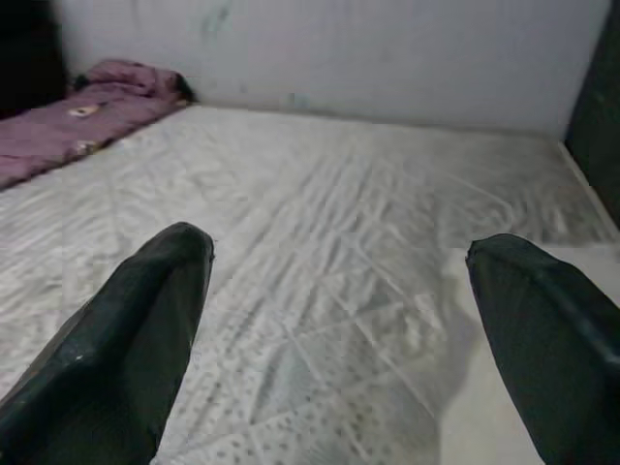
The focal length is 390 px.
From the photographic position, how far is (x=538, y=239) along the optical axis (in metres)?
0.726

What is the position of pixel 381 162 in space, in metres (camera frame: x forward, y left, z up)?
(1.005, -0.181, 0.170)

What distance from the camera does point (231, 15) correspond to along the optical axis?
4.188ft

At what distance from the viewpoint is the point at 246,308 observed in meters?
0.582

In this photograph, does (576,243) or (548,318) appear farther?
(576,243)

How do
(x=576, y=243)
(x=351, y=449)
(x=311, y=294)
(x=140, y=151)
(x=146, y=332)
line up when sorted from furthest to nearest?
(x=140, y=151) > (x=576, y=243) > (x=311, y=294) > (x=351, y=449) > (x=146, y=332)

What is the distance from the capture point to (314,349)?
52.0cm

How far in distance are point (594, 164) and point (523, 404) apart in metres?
1.014

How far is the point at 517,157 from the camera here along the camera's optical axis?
3.328 ft

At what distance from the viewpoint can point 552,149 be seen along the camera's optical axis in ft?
3.432

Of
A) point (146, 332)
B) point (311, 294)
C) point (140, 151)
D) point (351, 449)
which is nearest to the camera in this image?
point (146, 332)

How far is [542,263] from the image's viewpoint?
0.253ft

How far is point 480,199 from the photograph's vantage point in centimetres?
84.6

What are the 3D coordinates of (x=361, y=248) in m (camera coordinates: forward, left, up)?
(0.705, -0.092, -0.034)

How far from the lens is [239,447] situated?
16.28 inches

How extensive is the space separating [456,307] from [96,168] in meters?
0.925

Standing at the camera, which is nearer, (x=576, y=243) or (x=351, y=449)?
(x=351, y=449)

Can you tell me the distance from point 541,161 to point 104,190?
1053 millimetres

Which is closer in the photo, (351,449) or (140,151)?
(351,449)

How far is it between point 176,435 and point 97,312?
0.432 m

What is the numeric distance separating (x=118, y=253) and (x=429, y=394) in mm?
552

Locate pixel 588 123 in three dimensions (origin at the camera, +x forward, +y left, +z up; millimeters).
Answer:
(947, -667, 253)

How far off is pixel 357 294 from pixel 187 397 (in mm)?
278
